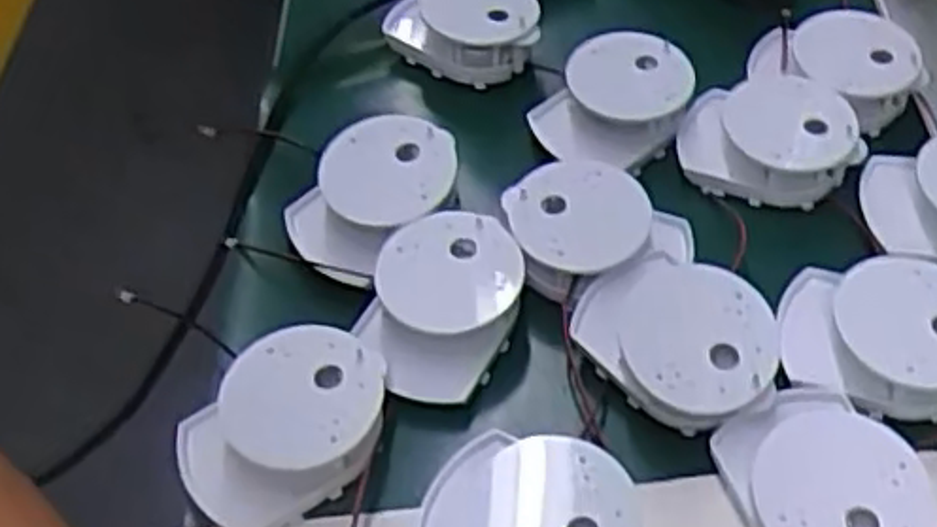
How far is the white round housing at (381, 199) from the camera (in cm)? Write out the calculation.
Edge pixels: (433, 123), (304, 260)
Real size: about 8.8 cm
Apparent size = sqrt((433 - 304)^2 + (260 - 123)^2) = 188 px
Focal length: about 1080 px
Distance = focal length * real size / apparent size = 1080 * 8.8 / 188 = 50.6 cm
